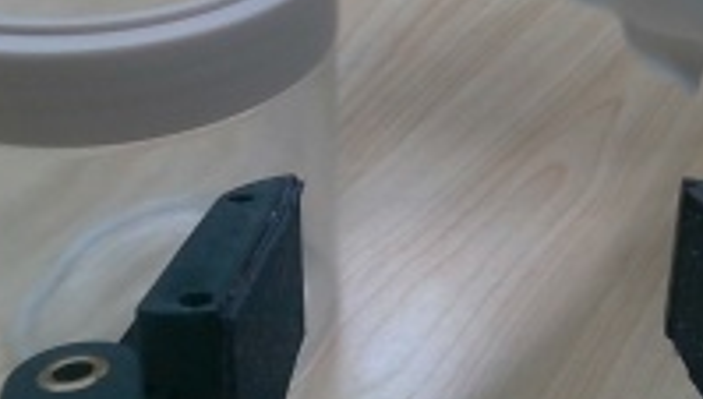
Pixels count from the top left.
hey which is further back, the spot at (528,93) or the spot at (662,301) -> spot at (528,93)
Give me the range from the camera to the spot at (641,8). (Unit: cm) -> 16
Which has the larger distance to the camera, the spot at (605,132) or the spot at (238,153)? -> spot at (605,132)
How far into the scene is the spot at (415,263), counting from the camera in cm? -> 20
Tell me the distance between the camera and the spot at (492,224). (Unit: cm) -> 21
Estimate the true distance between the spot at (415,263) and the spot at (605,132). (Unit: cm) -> 9
